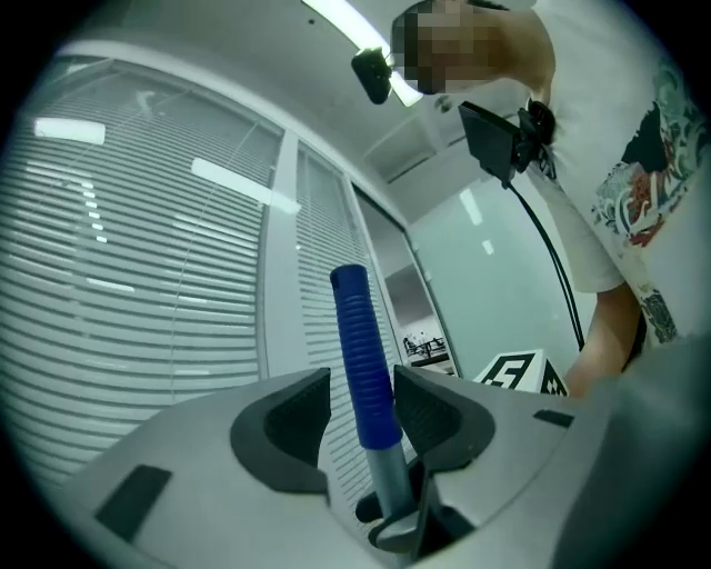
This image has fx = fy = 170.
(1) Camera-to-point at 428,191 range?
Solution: 2.236 meters.
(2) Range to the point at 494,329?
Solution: 1.279 meters.
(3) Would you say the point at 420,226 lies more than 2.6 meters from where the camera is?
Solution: No.
